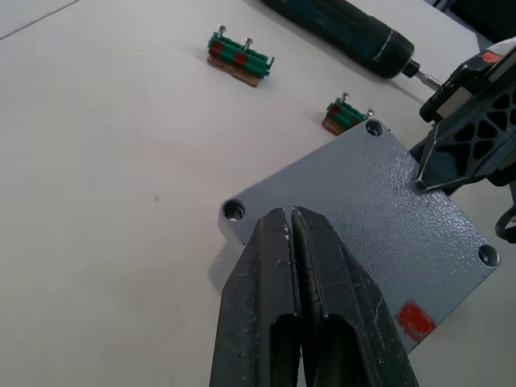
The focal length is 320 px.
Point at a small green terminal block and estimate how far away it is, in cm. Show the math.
Position in the image: (231, 56)
Edges: (210, 39), (268, 72)
Apparent size = sqrt((268 - 210)^2 + (72 - 39)^2) = 67 px
Physical size ≈ 4.7 cm
Distance = focal length * physical size / apparent size = 320 * 4.7 / 67 = 22.4 cm
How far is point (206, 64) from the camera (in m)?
0.240
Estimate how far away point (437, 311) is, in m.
0.107
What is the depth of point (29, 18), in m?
0.204
